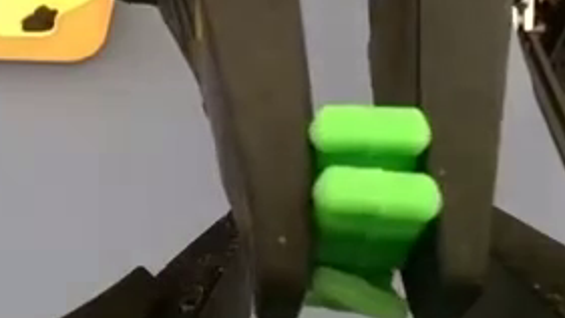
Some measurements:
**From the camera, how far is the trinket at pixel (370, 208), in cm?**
6.1 cm

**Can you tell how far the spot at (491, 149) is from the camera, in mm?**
66 mm

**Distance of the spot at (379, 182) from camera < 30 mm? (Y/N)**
N

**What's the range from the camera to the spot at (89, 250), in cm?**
35.0 cm

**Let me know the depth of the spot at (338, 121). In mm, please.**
63 mm

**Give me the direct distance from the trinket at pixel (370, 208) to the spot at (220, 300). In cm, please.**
2.5 cm

